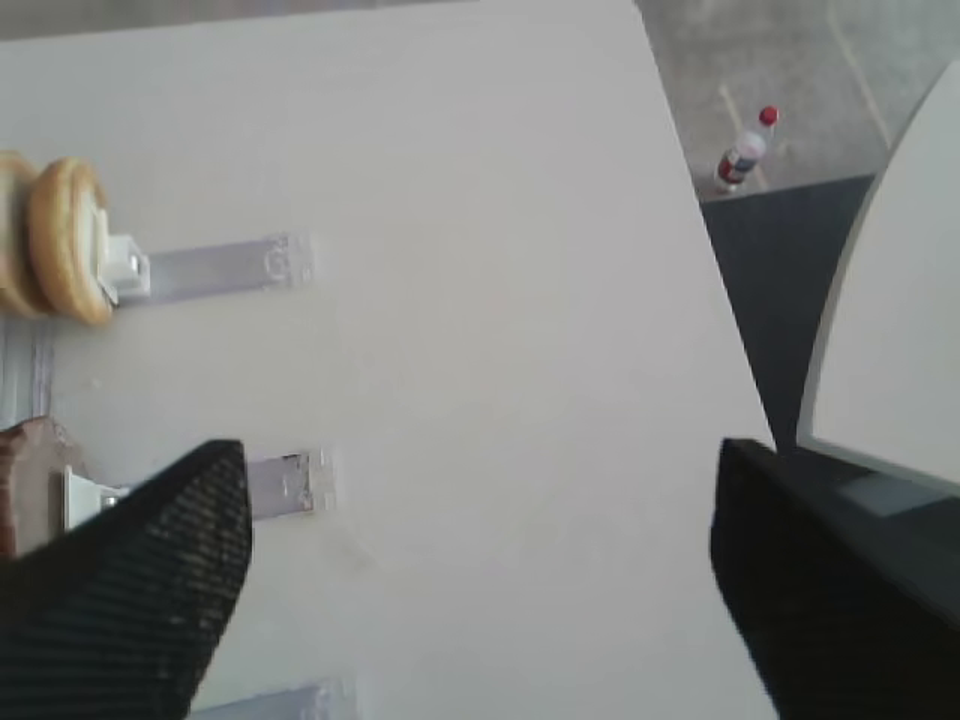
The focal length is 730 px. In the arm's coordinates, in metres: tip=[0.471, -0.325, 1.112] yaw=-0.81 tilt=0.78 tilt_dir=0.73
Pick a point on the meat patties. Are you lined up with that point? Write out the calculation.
Meat patties: pixel (30, 480)
Going straight down, the gripper lands at: (462, 603)
Offset right in the picture ≈ -0.211 m
Offset up in the picture ≈ 0.051 m
Picture right, in the arm's axes = (cos(yaw), sin(yaw)) = (cos(-0.81), sin(-0.81)) = (0.689, -0.724)
Picture up, in the arm's axes = (-sin(yaw), cos(yaw)) = (0.724, 0.689)
Move = offset right × picture right + offset up × picture up = -0.211 × (0.689, -0.724) + 0.051 × (0.724, 0.689) = (-0.108, 0.188) m
New position = tip + move = (0.471, -0.325) + (-0.108, 0.188) = (0.363, -0.137) m
Length of the move = √((-0.108)² + 0.188²) = 0.217 m
Lined up (within 0.02 m)? 0.217 ≥ 0.02, so no
